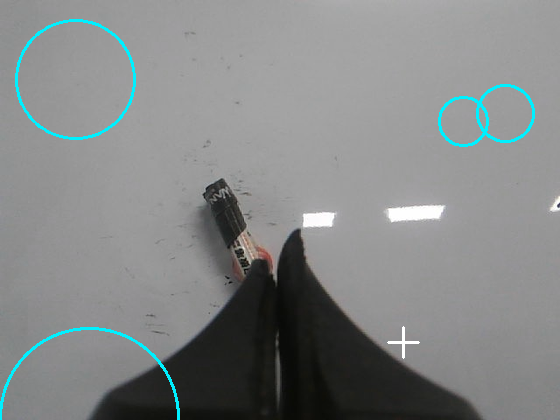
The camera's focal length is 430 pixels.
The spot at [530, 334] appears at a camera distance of 32 cm.
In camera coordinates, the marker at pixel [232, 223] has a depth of 30 cm.
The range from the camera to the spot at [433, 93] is 35 cm.
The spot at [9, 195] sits 33 cm from the camera.
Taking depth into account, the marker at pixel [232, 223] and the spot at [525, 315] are 23 cm apart.
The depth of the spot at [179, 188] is 33 cm.
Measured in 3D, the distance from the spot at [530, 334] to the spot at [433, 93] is 20 cm.
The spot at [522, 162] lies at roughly 34 cm from the camera.
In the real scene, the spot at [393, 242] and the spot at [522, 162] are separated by 12 cm, point to point.
